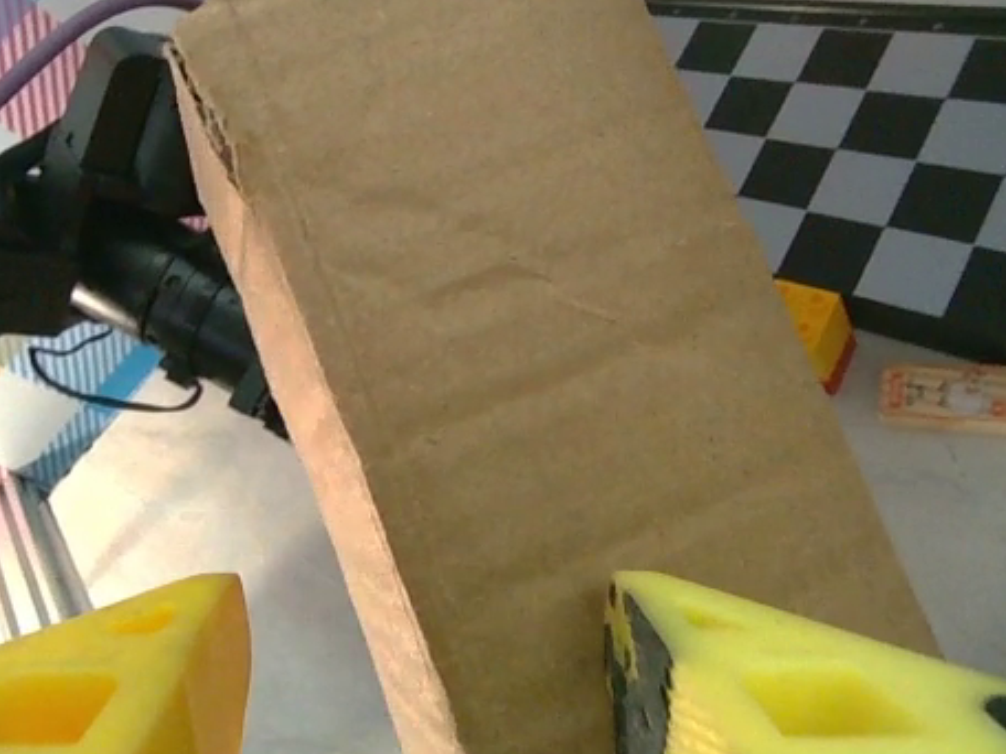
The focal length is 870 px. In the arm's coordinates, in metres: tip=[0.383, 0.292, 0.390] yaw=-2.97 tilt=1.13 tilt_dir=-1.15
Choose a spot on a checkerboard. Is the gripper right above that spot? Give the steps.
Checkerboard: pixel (921, 162)
Going straight down, the gripper lands at: (433, 623)
Gap right in the picture ~ 0.118 m
Gap up in the picture ~ 0.276 m
Picture right, in the arm's axes = (cos(yaw), sin(yaw)) = (cos(-2.97), sin(-2.97)) = (-0.985, -0.171)
Picture up, in the arm's axes = (-sin(yaw), cos(yaw)) = (0.171, -0.985)
Move = gap right * picture right + gap up * picture up = 0.118 * (-0.985, -0.171) + 0.276 * (0.171, -0.985) = (-0.069, -0.292) m
Goal = tip + move = (0.383, 0.292) + (-0.069, -0.292) = (0.314, 0.000) m
Length of the move = sqrt((-0.069)**2 + (-0.292)**2) = 0.300 m
Lined up (within 0.02 m)? 0.300 >= 0.02, so no
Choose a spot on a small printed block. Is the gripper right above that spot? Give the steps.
Small printed block: pixel (921, 397)
Going straight down, the gripper lands at: (433, 623)
Gap right in the picture ~ 0.081 m
Gap up in the picture ~ 0.167 m
Picture right, in the arm's axes = (cos(yaw), sin(yaw)) = (cos(-2.97), sin(-2.97)) = (-0.985, -0.171)
Picture up, in the arm's axes = (-sin(yaw), cos(yaw)) = (0.171, -0.985)
Move = gap right * picture right + gap up * picture up = 0.081 * (-0.985, -0.171) + 0.167 * (0.171, -0.985) = (-0.051, -0.178) m
Goal = tip + move = (0.383, 0.292) + (-0.051, -0.178) = (0.332, 0.114) m
Length of the move = sqrt((-0.051)**2 + (-0.178)**2) = 0.185 m
Lined up (within 0.02 m)? 0.185 >= 0.02, so no
